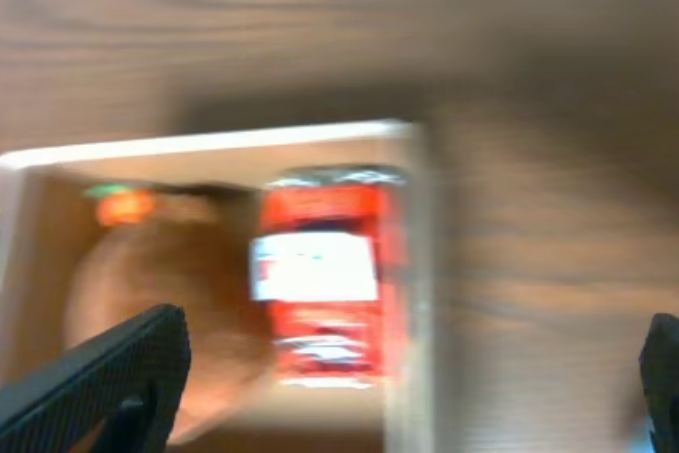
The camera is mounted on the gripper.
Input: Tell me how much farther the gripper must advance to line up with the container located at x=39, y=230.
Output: 136 millimeters
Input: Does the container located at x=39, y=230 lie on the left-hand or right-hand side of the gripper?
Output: left
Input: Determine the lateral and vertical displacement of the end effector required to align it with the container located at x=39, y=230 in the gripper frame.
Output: 175 millimeters to the left, then 60 millimeters down
